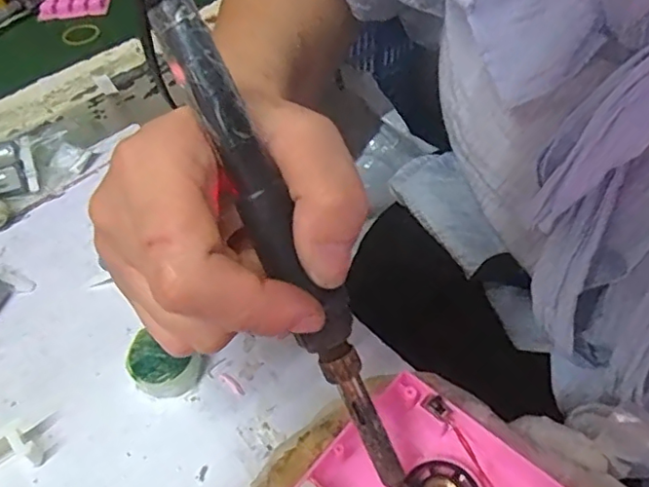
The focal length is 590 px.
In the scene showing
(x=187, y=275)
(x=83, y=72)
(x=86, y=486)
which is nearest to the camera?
(x=187, y=275)

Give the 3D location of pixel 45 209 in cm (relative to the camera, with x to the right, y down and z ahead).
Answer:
(-17.3, -2.1, 36.1)

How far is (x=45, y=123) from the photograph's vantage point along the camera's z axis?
0.40 metres

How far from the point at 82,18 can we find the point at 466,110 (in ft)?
1.31

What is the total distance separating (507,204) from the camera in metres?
0.27

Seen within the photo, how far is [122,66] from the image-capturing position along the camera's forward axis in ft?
1.42

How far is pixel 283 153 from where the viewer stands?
181 millimetres

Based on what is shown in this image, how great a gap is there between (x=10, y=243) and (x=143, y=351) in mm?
131

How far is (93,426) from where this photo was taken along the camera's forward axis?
270mm

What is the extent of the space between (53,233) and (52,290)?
0.144 feet

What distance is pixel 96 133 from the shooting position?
0.40 meters

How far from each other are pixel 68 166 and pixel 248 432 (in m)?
0.22

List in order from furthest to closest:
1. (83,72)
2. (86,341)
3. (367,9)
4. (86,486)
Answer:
1. (83,72)
2. (367,9)
3. (86,341)
4. (86,486)

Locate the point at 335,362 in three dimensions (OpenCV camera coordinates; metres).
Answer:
(0.004, 0.038, 0.188)

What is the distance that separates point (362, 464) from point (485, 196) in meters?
0.14

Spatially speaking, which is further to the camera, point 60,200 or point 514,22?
point 60,200

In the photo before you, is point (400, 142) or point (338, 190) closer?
point (338, 190)

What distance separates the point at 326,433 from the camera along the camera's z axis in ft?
0.72

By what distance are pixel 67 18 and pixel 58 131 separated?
0.18 meters

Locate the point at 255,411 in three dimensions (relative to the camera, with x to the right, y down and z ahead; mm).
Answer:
(-31, 77, 271)

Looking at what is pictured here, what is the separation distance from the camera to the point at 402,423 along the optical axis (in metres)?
0.23

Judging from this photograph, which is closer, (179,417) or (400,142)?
(179,417)

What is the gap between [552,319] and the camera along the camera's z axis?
10.01 inches
